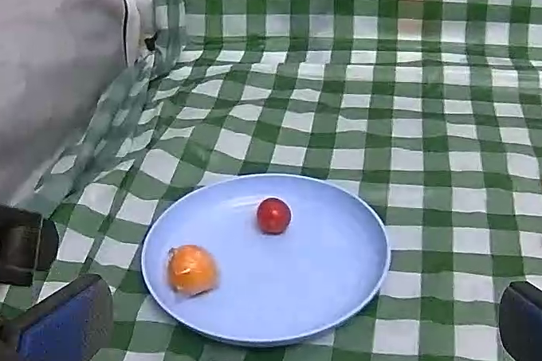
Quick check: is the paler orange fruit at pixel (194,272) less than 4in wide? (Y/N) Y
Keeping the light blue plate at pixel (292,286) where it is, which way must the paler orange fruit at pixel (194,272) be moved to reach it, right or left? right
Does the paler orange fruit at pixel (194,272) need to move down or up in the image so that it reaches the red fruit at pixel (273,214)? up
For reaching the light blue plate at pixel (292,286), does the red fruit at pixel (273,214) go up or down in the picture? down
